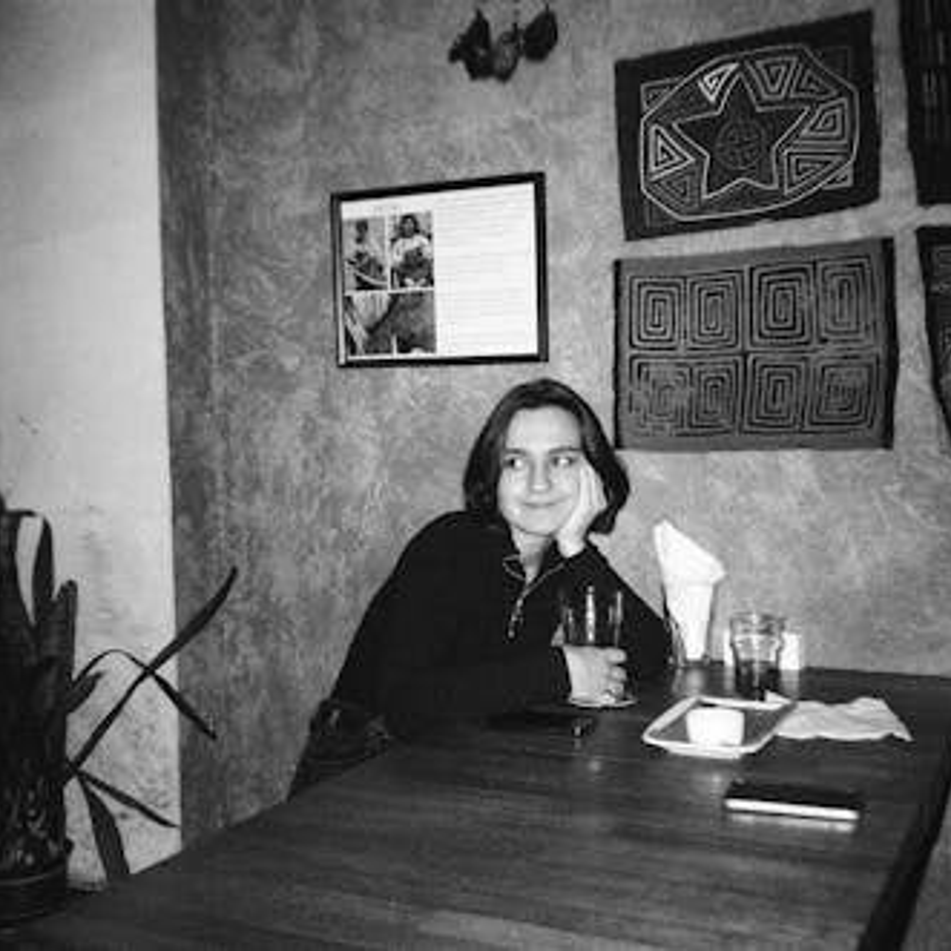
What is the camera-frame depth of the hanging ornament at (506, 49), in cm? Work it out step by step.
Edge pixels: (509, 25), (508, 81)
True size parallel to the image plane ≈ 15.4 cm
Size in the image = √((509 − 508)² + (81 − 25)²) = 56 px
Focal length ≈ 1010 px
Distance from the camera = focal length × true size ÷ size in the image = 1010 × 15.4 ÷ 56 = 277.8 cm
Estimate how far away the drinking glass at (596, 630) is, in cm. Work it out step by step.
Edge pixels: (588, 581), (600, 708)
True size parallel to the image plane ≈ 26.4 cm
Size in the image = √((600 − 588)² + (708 − 581)²) = 128 px
Distance from the camera = focal length × true size ÷ size in the image = 1010 × 26.4 ÷ 128 = 208.3 cm
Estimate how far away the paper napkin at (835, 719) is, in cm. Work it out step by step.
Edge pixels: (775, 732), (911, 733)
True size parallel to the image plane ≈ 24.8 cm
Size in the image = √((911 − 775)² + (733 − 732)²) = 136 px
Distance from the camera = focal length × true size ÷ size in the image = 1010 × 24.8 ÷ 136 = 184.2 cm
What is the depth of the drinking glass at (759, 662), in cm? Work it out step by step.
Edge pixels: (756, 612), (752, 699)
True size parallel to the image plane ≈ 17.9 cm
Size in the image = √((756 − 752)² + (699 − 612)²) = 87 px
Distance from the camera = focal length × true size ÷ size in the image = 1010 × 17.9 ÷ 87 = 207.8 cm
